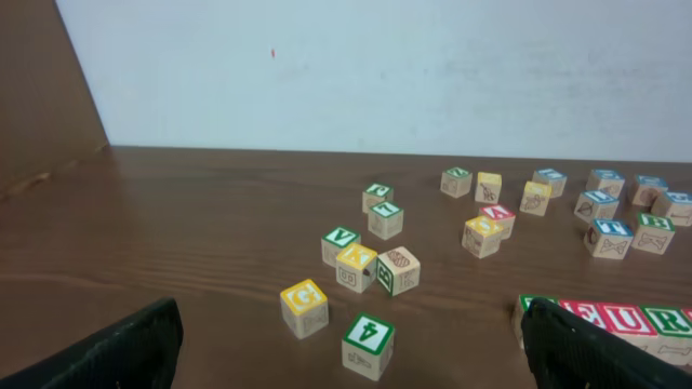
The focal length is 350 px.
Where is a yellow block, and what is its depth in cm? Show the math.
Position in the image: (304, 296)
Opposite edges: (287, 304), (319, 288)
Size in pixels = √((319 − 287)² + (304 − 288)²) = 36 px
Physical size ≈ 2.9 cm
Depth = focal length × physical size / size in pixels = 350 × 2.9 / 36 = 28.2 cm
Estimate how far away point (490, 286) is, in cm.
33.7
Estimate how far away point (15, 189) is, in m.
0.513
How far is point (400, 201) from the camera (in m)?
0.477
